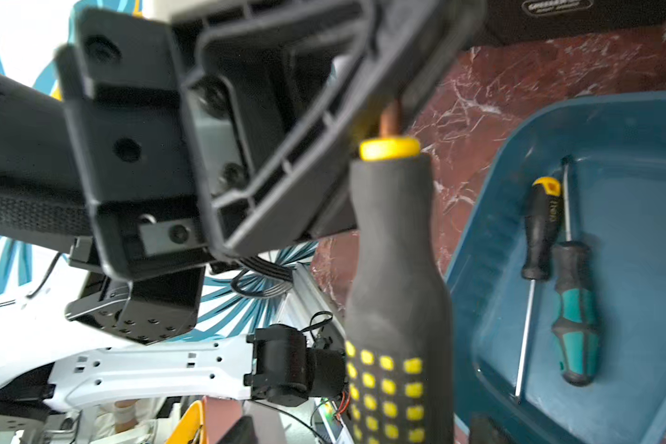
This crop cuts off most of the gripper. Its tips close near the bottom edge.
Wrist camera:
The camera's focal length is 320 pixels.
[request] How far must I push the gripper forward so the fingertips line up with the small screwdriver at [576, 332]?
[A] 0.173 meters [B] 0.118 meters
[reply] B
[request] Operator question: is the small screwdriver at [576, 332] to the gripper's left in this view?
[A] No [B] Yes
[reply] A
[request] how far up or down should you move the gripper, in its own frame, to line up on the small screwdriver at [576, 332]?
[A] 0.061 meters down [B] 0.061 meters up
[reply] A
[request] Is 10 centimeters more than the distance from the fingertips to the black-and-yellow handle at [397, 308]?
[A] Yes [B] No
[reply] A
